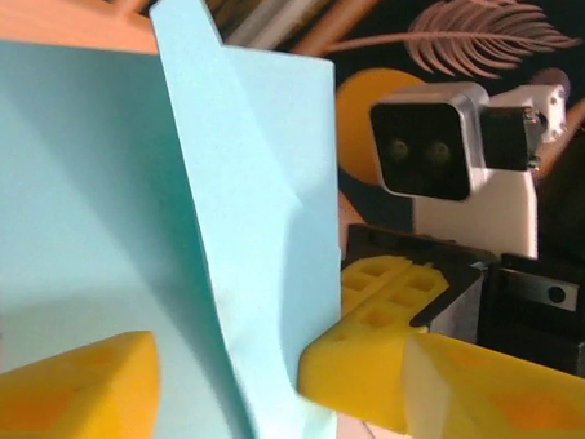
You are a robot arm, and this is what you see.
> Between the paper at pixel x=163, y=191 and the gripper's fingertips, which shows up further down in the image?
the gripper's fingertips
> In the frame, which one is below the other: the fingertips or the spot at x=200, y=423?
the spot at x=200, y=423
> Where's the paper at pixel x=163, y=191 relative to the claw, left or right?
left
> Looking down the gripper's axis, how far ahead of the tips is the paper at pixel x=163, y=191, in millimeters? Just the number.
40
